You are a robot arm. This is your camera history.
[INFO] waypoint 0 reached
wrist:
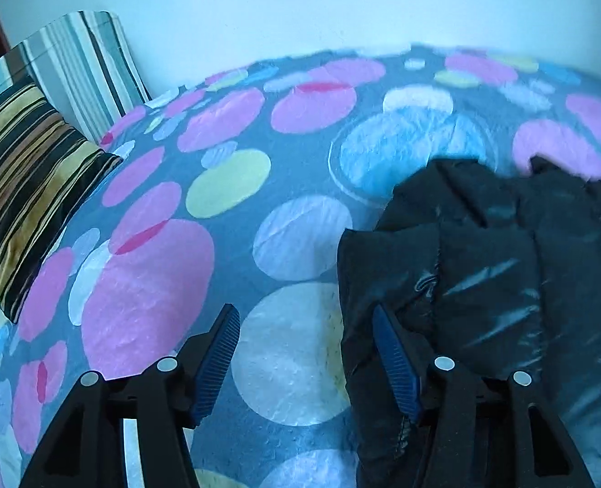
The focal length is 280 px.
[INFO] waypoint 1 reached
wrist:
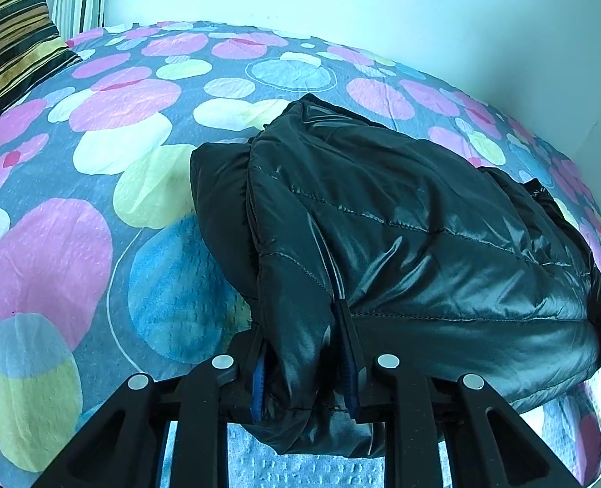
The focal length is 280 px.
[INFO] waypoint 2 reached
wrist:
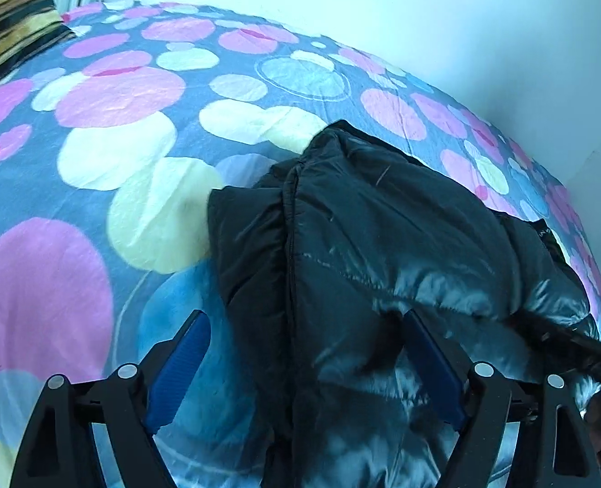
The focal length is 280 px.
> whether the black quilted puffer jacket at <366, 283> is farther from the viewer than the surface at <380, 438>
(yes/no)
yes
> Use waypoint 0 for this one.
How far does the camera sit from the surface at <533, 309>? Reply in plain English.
That's 9.0 cm.
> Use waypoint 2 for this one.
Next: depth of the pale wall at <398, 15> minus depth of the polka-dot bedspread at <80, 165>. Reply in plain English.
It's 33.6 cm deeper.
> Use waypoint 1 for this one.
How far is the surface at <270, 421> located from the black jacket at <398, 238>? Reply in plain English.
Approximately 10.3 cm.
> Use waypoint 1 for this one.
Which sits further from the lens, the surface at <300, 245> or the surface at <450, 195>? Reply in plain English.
The surface at <450, 195>, it's more distant.
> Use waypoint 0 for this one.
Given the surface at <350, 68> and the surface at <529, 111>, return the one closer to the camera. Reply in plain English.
The surface at <529, 111>, it seems.
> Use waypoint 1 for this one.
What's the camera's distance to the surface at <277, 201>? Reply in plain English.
Roughly 12.9 cm from the viewpoint.
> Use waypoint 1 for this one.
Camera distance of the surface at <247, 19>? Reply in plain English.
Its depth is about 60.0 cm.
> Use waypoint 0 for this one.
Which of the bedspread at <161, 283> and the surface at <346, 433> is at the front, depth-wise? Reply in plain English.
It looks like the surface at <346, 433> is nearer.
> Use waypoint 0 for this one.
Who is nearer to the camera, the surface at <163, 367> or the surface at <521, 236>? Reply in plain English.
It's the surface at <163, 367>.
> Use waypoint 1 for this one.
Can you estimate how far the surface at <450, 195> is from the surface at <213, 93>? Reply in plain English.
Roughly 32.7 cm in a straight line.
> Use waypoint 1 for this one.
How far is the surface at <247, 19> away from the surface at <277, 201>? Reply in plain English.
Best guess: 78.9 cm.
